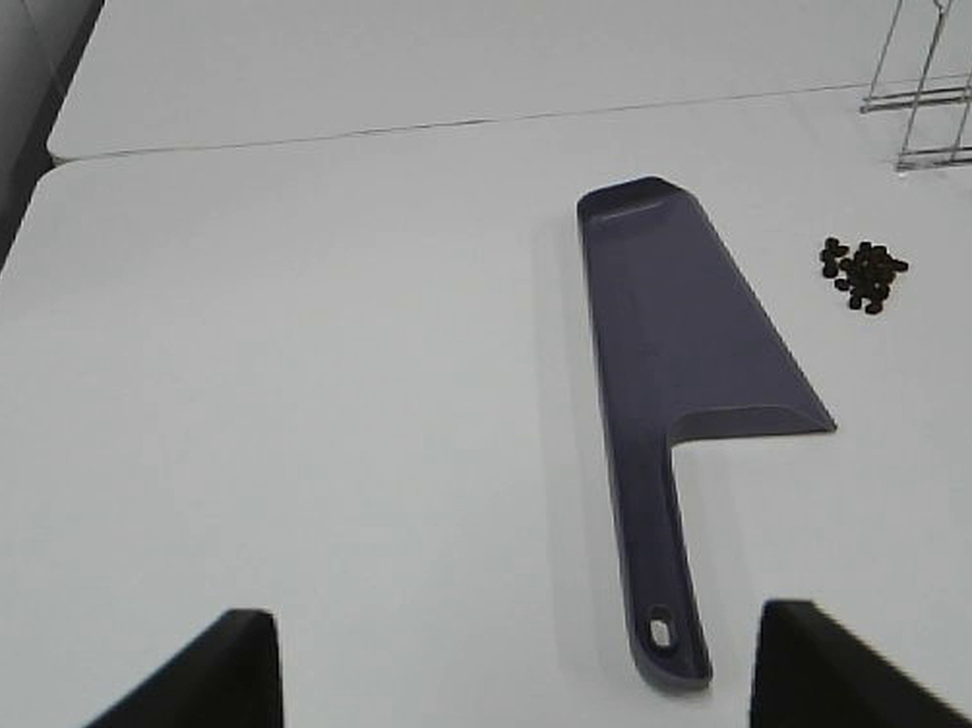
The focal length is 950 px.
Q: With 10 cm more along my pointing direction, would I still be short of the dustpan at (694, 366)? Return a boolean.
A: true
Q: How far apart sideways are the gripper tips and the dustpan at (694, 366), and in what direction (cm)? Number only. Count right as positive.
A: 8.8
